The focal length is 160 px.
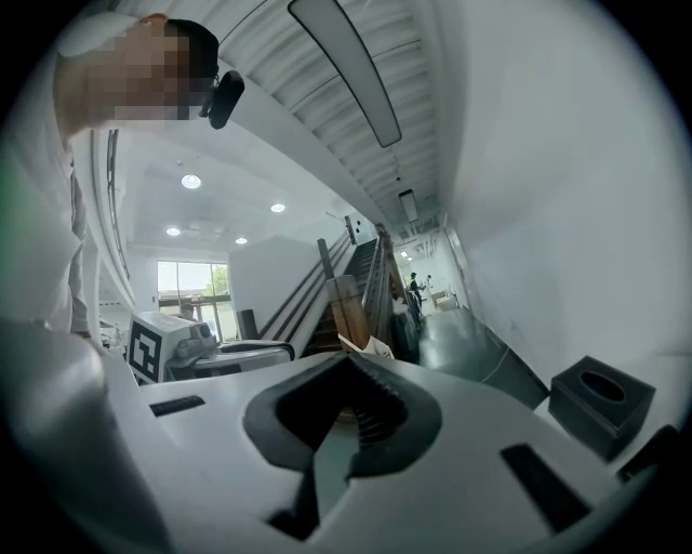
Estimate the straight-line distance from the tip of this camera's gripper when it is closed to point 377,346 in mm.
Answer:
1070

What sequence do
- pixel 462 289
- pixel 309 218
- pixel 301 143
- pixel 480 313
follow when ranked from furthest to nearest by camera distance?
pixel 309 218, pixel 462 289, pixel 480 313, pixel 301 143

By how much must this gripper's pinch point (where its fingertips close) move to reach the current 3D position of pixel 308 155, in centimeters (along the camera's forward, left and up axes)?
(113.7, 34.5, 109.1)

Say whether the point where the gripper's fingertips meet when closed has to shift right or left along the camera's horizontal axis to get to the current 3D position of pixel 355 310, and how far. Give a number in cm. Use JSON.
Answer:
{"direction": "right", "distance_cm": 4.9}

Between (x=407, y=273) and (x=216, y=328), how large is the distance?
7.415 meters

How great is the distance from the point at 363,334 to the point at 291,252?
7.632 feet

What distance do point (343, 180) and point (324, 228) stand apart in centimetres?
269.2

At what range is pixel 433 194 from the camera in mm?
2747

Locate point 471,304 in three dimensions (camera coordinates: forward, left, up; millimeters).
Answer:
(2939, -2600, -672)

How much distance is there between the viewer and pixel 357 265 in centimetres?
439.4

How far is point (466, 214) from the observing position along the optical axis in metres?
1.702

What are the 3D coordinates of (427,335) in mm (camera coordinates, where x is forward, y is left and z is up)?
(3002, -1600, -1281)

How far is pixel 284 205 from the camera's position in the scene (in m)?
5.840

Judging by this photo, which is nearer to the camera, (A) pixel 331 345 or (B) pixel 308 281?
(A) pixel 331 345

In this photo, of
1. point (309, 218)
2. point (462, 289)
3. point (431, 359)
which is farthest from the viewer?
point (309, 218)

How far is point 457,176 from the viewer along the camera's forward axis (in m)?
1.446

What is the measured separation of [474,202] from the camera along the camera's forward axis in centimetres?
133.9

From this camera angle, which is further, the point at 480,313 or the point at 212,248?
the point at 212,248

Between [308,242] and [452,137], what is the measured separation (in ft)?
10.047

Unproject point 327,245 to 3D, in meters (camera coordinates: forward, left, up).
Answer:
(4.160, 0.554, 0.715)

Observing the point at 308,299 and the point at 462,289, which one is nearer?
the point at 308,299

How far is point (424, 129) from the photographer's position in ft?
4.307

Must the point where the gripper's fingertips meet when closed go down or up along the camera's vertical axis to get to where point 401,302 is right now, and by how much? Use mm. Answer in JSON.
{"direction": "down", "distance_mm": 411}

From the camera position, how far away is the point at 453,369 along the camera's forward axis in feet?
5.094

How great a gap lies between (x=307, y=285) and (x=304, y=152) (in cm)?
216.7

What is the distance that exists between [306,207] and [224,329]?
5971mm

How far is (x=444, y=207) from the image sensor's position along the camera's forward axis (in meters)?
2.593
